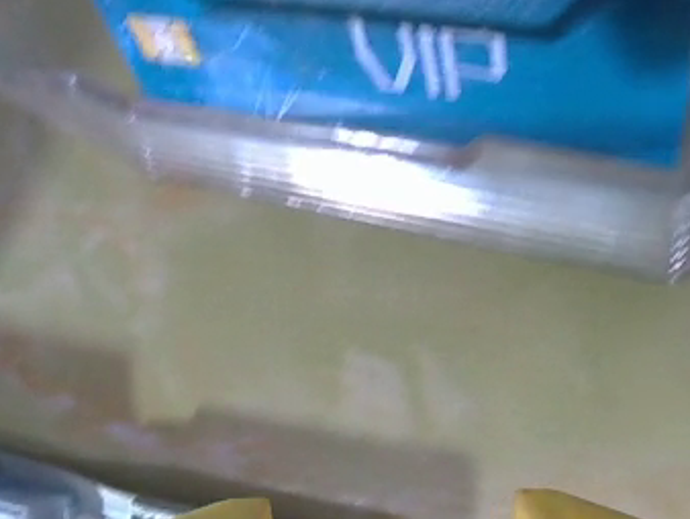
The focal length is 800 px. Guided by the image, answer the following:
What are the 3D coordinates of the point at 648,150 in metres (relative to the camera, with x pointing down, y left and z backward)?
(-0.014, -0.039, -0.100)

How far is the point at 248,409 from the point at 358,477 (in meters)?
0.026

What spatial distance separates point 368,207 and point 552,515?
0.230 ft

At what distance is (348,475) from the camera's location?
0.497ft

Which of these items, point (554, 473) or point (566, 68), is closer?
point (566, 68)

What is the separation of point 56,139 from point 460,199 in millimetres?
90

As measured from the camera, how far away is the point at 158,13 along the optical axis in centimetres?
11.6

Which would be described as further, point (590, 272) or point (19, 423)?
point (19, 423)

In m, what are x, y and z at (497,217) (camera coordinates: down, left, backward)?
(-0.007, -0.025, -0.131)

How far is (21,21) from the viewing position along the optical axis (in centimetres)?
16.9

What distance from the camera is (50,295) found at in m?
0.178

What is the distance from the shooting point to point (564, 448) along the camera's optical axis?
13.2cm

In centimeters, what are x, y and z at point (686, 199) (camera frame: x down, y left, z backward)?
(-0.9, -5.2, -11.8)

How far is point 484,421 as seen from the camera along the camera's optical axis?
0.452 ft

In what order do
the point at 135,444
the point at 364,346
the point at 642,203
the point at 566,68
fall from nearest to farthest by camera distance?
the point at 566,68, the point at 642,203, the point at 364,346, the point at 135,444

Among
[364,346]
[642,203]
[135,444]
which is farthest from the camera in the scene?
[135,444]

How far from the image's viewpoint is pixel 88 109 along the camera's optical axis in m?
0.165

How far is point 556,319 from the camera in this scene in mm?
129

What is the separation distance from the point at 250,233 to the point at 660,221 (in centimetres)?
7.4

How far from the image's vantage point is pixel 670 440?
0.125 meters

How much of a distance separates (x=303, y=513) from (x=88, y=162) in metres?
0.084

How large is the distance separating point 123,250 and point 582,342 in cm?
9.4
